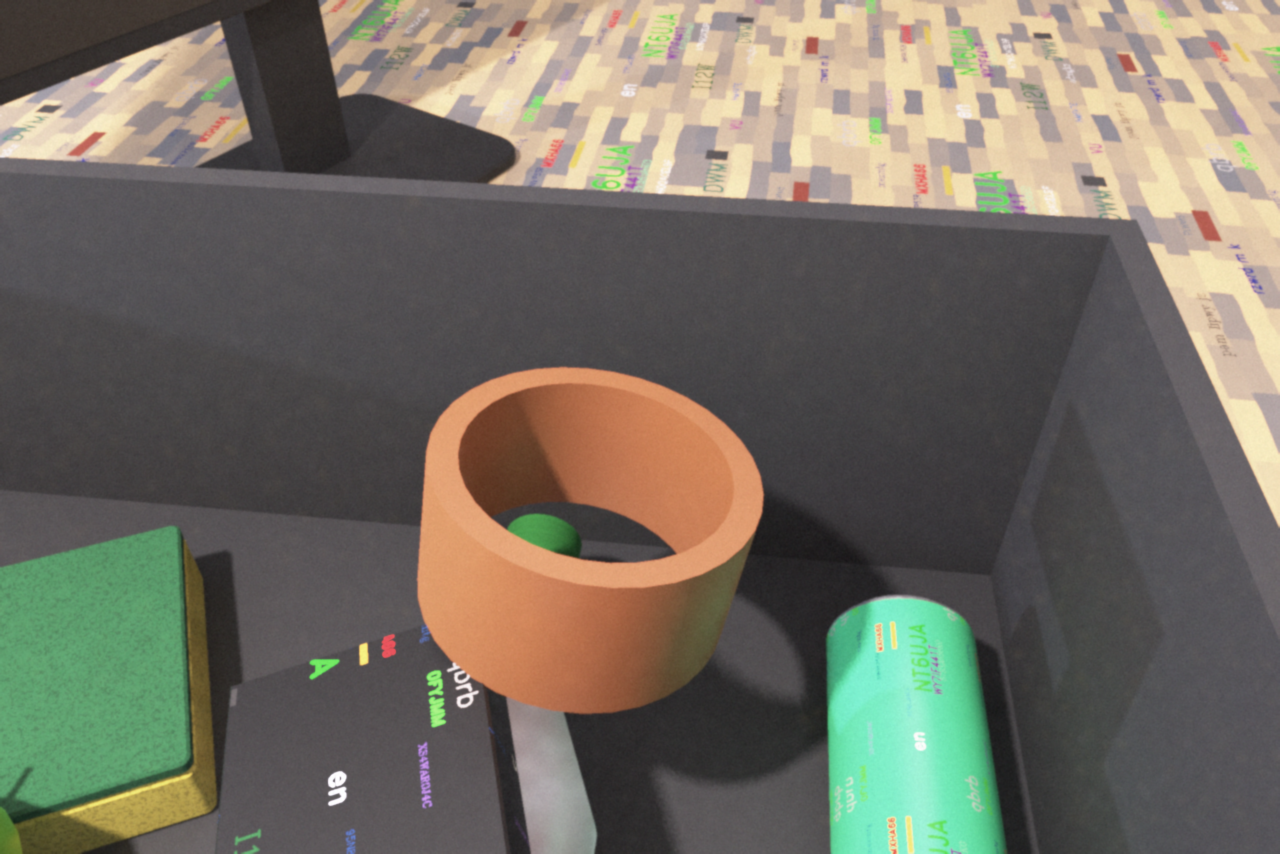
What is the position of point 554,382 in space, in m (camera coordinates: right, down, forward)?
(-0.026, -0.013, 0.307)

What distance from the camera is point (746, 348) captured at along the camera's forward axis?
370mm

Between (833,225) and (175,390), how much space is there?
272 mm

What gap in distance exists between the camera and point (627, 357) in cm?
37.9

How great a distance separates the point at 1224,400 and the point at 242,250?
1.546 feet

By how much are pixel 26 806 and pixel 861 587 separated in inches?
12.25

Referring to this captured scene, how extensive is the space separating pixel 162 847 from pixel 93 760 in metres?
0.04

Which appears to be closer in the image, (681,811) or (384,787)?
(384,787)

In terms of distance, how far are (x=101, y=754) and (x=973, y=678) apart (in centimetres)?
29.1

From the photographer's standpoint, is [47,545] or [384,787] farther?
[47,545]

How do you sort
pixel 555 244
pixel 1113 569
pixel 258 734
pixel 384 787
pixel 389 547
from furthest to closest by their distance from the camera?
pixel 389 547 > pixel 555 244 > pixel 1113 569 > pixel 258 734 > pixel 384 787

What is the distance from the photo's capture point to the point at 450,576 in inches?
10.35

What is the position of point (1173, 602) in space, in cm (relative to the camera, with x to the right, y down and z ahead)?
(13.5, 4.4, 25.8)

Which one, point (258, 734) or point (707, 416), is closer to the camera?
point (258, 734)

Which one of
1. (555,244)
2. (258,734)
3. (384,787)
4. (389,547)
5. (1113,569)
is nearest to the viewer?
(384,787)

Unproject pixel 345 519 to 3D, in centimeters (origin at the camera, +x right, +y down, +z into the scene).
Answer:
(-13.3, 4.2, 46.0)

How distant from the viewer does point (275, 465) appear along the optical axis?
0.44 metres

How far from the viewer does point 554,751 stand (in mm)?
309

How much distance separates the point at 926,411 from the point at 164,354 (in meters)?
0.30

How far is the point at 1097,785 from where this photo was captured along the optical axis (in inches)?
11.78

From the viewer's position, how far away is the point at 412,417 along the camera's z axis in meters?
0.41

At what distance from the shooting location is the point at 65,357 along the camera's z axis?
0.41 metres

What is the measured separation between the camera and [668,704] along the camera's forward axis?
38.9 cm
